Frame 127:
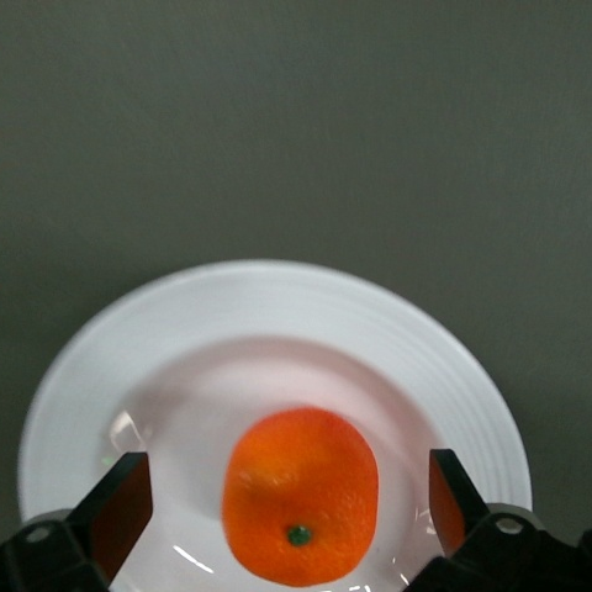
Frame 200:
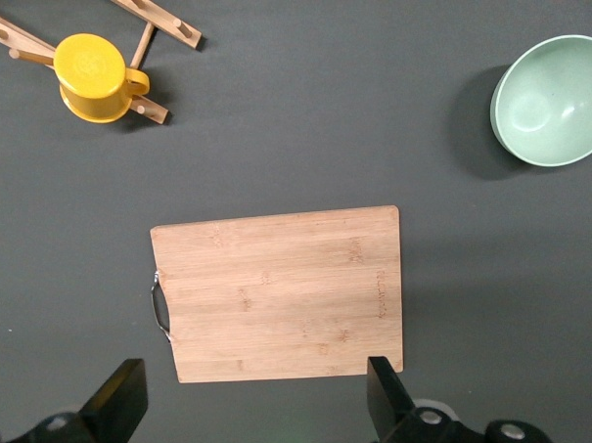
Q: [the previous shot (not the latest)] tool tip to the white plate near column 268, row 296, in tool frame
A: left by 0.011m, up by 0.061m, forward by 0.034m
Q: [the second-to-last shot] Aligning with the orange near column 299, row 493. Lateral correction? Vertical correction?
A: right by 0.002m, down by 0.006m
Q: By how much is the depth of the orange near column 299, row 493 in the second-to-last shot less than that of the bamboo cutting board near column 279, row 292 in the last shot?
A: 0.355m
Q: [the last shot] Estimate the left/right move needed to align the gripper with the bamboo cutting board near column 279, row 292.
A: right by 0.006m
